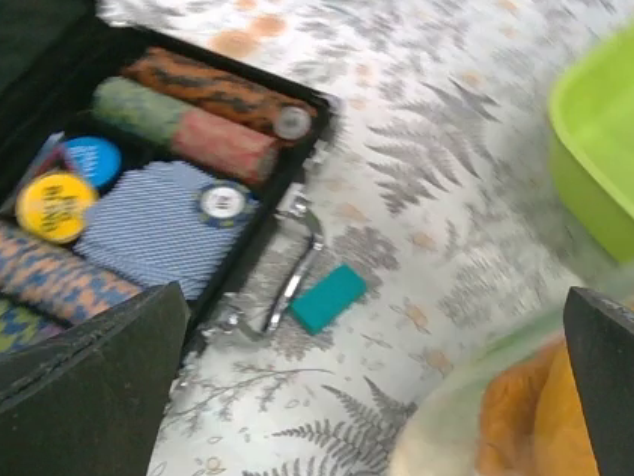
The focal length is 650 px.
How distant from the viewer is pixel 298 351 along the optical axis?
0.44 meters

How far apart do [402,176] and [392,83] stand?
10.3cm

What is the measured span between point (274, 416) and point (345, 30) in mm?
363

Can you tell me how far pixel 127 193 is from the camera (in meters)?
0.47

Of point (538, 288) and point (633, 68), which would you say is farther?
point (633, 68)

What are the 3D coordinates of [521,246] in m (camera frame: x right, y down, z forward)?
(0.157, 0.006, 0.482)

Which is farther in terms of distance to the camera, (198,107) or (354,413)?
(198,107)

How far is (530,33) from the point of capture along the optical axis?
60.6 cm

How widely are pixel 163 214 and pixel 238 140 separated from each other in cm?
7.4

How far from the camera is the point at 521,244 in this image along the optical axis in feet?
1.58

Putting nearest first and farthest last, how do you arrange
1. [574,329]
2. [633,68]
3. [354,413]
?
[574,329] → [354,413] → [633,68]

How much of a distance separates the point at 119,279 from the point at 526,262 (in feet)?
0.94

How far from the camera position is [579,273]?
1.544ft

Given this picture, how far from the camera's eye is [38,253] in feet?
1.39

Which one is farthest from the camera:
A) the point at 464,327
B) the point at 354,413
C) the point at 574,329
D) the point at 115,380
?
the point at 464,327

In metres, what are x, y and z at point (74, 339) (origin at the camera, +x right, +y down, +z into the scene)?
(-0.040, 0.017, 0.112)

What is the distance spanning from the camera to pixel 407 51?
0.59 meters

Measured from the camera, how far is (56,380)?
9.6cm

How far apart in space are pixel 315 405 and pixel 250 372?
0.05 meters

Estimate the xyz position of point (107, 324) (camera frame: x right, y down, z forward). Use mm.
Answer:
(-37, 15, 119)

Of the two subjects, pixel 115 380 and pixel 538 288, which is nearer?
pixel 115 380

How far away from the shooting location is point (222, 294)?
16.53 inches

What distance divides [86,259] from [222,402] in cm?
13.0
